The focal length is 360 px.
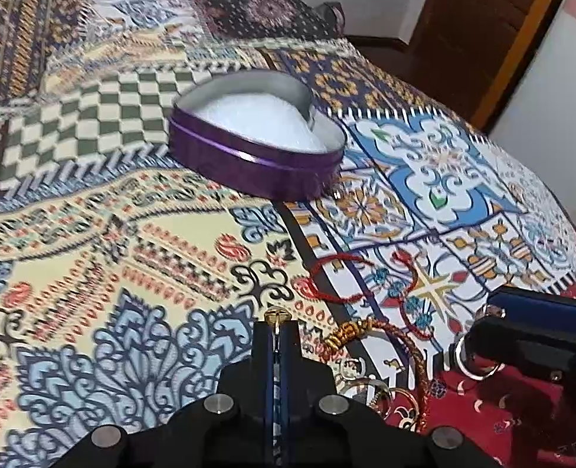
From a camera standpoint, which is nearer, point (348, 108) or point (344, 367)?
point (344, 367)

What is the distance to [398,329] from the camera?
0.150 meters

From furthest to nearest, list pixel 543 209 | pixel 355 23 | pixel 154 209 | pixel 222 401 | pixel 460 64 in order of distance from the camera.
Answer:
pixel 355 23, pixel 460 64, pixel 543 209, pixel 154 209, pixel 222 401

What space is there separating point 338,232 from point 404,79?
1936 mm

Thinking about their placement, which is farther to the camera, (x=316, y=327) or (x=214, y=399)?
(x=316, y=327)

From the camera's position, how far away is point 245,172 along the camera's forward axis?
0.619ft

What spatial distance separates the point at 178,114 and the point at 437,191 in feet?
0.582

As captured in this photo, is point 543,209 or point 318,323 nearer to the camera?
point 318,323

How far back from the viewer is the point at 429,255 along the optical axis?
188 mm

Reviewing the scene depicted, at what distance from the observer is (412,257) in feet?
0.603

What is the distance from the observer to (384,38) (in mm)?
1976

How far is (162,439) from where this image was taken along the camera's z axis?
66mm

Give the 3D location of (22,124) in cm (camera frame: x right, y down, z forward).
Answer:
(-18.5, -7.8, 19.5)

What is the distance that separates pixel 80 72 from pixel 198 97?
0.261 m

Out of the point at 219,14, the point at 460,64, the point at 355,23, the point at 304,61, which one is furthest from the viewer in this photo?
the point at 355,23

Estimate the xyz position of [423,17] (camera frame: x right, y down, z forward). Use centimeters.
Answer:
(81.3, -129.0, 177.1)

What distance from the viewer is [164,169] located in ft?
0.632

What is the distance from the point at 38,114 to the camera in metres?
0.201

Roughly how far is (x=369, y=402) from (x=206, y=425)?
0.260 feet

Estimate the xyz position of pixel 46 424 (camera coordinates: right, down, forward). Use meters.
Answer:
(-0.090, 0.071, 0.100)

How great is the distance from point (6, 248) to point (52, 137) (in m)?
0.085

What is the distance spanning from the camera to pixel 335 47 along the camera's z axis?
566mm

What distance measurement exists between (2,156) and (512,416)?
1.046 feet
